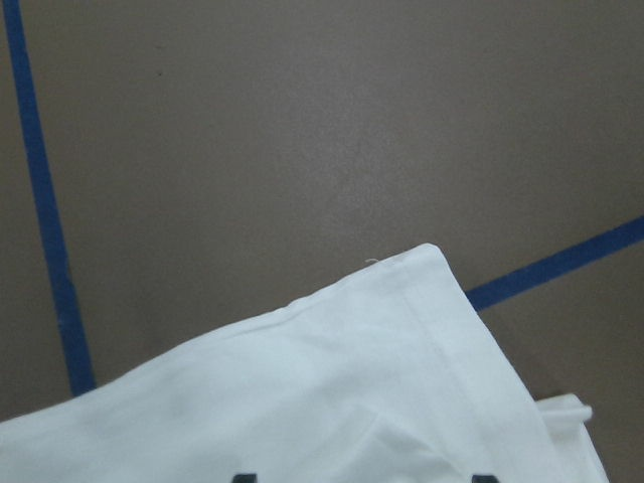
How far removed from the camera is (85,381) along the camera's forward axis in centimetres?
19.3

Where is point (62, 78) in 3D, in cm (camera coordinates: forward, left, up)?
(26.5, 14.9, 9.2)

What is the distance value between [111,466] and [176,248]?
0.304 feet

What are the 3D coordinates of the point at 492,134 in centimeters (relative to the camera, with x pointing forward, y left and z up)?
(23.9, -8.7, 5.4)

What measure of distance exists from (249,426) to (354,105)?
16.7cm

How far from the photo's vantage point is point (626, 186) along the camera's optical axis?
0.22 meters

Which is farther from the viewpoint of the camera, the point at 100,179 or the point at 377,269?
the point at 100,179

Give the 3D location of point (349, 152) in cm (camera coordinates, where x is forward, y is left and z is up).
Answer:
(23.7, -1.3, 4.5)

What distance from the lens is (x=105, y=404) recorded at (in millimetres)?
186

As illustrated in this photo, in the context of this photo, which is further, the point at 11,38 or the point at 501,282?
the point at 11,38

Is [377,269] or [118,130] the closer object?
[377,269]

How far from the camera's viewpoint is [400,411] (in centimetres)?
18.1

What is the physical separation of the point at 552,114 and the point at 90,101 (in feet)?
0.82

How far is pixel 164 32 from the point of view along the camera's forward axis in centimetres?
27.8

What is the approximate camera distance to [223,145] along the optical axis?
0.792 feet

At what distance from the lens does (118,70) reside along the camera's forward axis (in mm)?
266

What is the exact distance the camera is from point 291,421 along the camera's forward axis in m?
0.18

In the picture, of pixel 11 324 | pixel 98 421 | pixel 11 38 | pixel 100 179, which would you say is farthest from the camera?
pixel 11 38

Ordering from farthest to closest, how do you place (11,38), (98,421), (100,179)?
(11,38), (100,179), (98,421)

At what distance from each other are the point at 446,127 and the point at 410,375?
0.424 ft

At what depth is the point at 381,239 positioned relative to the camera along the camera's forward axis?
21.5cm

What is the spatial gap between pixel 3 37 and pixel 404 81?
0.799 feet

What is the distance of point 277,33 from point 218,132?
0.251 feet
